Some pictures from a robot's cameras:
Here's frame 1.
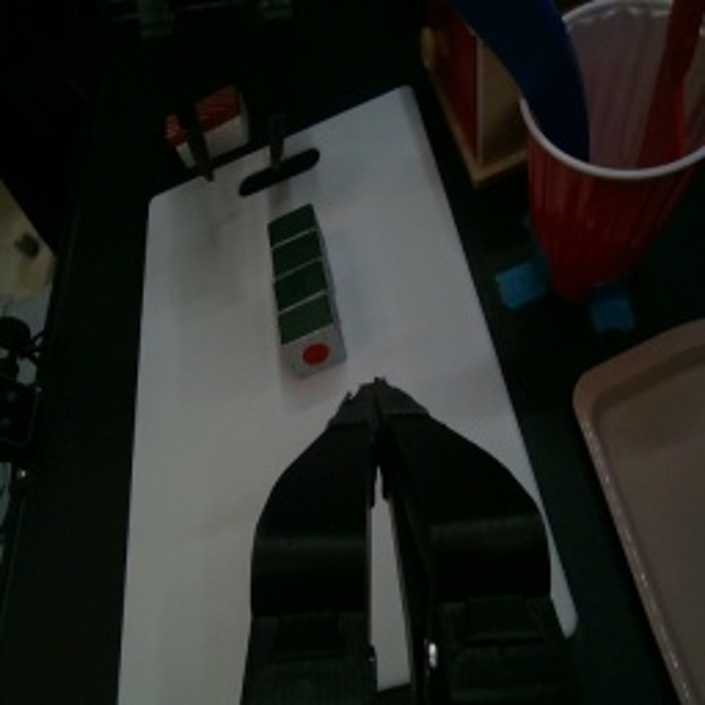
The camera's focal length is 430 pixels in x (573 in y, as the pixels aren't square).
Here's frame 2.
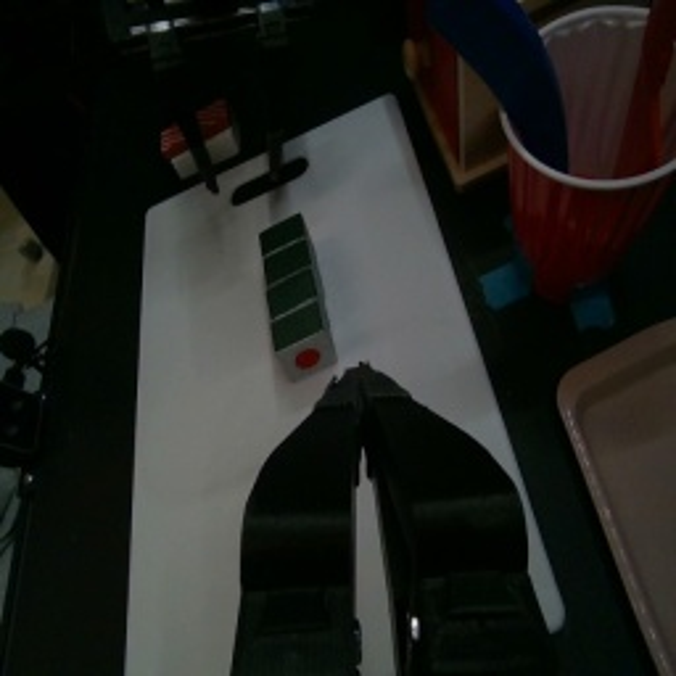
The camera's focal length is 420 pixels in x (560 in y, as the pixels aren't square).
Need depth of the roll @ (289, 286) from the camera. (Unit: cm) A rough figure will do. 29 cm
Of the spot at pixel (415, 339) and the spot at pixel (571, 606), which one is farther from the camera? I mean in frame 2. The spot at pixel (415, 339)
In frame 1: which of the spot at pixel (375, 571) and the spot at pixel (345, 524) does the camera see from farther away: The spot at pixel (375, 571)
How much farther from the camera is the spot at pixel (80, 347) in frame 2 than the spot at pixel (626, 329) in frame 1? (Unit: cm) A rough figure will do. 13 cm
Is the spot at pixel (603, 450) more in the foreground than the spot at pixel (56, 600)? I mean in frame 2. Yes
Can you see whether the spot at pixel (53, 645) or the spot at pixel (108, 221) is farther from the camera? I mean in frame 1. The spot at pixel (108, 221)
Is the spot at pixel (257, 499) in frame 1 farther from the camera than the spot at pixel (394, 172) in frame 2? No
